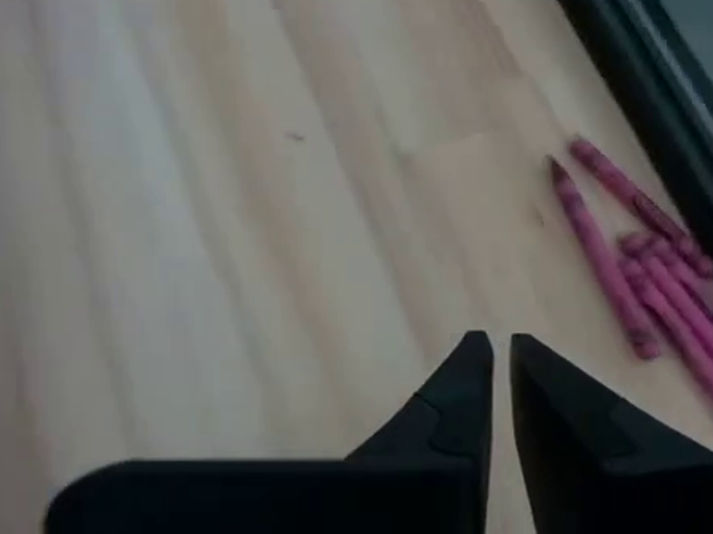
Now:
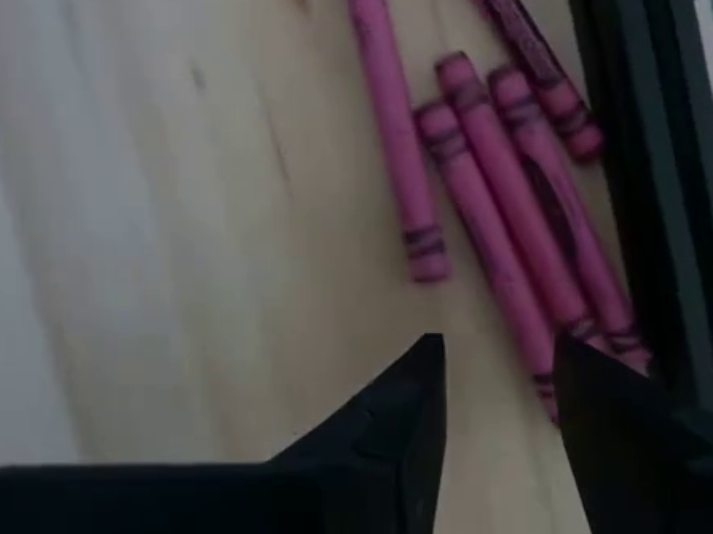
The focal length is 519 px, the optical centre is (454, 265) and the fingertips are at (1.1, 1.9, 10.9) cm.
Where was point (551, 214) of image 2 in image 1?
[703, 310]
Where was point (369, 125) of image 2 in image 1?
[590, 277]
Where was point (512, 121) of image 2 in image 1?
[668, 263]
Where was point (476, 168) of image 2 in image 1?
[658, 290]
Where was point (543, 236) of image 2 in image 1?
[705, 322]
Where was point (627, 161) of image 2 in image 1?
out of view
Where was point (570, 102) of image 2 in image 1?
[690, 246]
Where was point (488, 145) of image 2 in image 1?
[663, 277]
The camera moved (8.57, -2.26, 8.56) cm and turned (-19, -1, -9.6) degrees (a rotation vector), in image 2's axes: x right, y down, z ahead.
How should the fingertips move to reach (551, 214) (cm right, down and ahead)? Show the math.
Match in image 1: (703, 310)
Lens distortion: small
Without the rotation = (703, 310) rotated by (19, 1, 9.6) degrees = (721, 179)
Shift in x = 721 - 551 = 170 px
Pixels from centre = 721 - 454 = 267 px
Depth = (focal length × move right - pixels from centre × move ahead) / shift = (519 × 8.57 - 267 × 8.56) / 170 = (4447.83 - 2285.52) / 170 = 2162.31 / 170 = 12.7 cm
Right of the camera = (x - centre x) × depth / focal length = (551 - 454) × 12.7 / 519 = 2.4 cm
Down from the camera = (y - centre y) × depth / focal length = (214 - 265) × 12.7 / 519 = -1.2 cm
Offset = (right, down, depth) - fingertips = (2.4, -1.2, 12.7) - (1.1, 1.9, 10.9) = (1.3, -3.1, 1.8) cm
Between the fingers? no
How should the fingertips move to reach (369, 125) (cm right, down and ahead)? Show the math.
Match in image 1: (590, 277)
Lens distortion: small
Without the rotation = (590, 277) rotated by (19, 1, 9.6) degrees = (616, 125)
Shift in x = 616 - 369 = 247 px
Pixels from centre = 616 - 454 = 162 px
Depth = (focal length × move right - pixels from centre × move ahead) / shift = (519 × 8.57 - 162 × 8.56) / 247 = (4447.83 - 1386.72) / 247 = 3061.11 / 247 = 12.4 cm
Right of the camera = (x - centre x) × depth / focal length = (369 - 454) × 12.4 / 519 = -2.0 cm
Down from the camera = (y - centre y) × depth / focal length = (125 - 265) × 12.4 / 519 = -3.3 cm
Offset = (right, down, depth) - fingertips = (-2.0, -3.3, 12.4) - (1.1, 1.9, 10.9) = (-3.1, -5.2, 1.5) cm
Between the fingers? no
